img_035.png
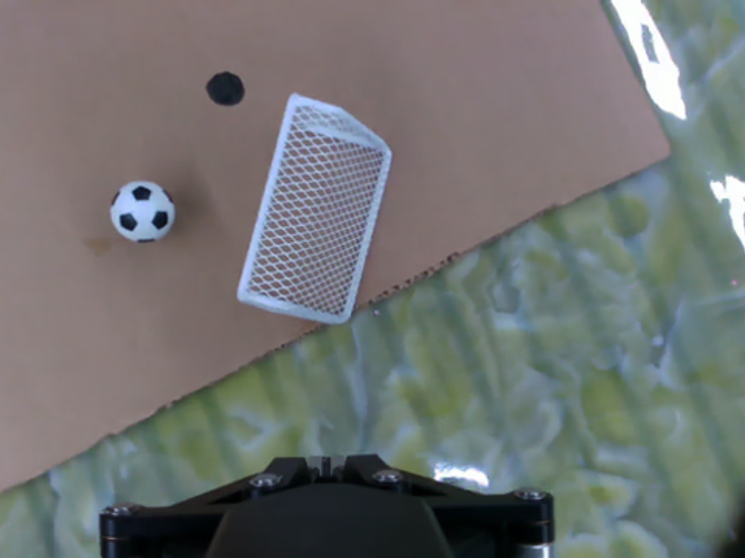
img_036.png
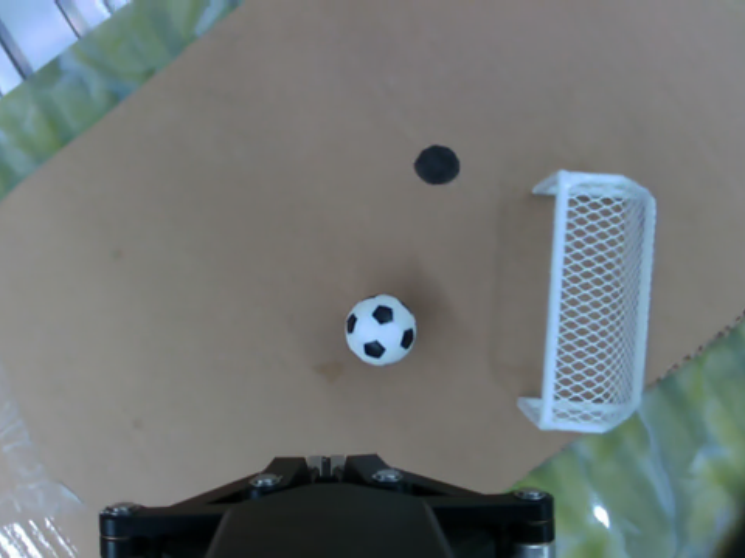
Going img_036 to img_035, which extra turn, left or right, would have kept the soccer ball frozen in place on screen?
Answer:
Left
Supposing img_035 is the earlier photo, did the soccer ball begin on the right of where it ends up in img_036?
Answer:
No
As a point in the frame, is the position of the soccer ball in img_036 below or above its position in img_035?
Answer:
Below
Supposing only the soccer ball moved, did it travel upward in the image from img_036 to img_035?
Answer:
Yes
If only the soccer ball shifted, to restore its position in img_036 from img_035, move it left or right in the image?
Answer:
Right
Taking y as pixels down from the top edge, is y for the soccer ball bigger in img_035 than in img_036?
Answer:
No
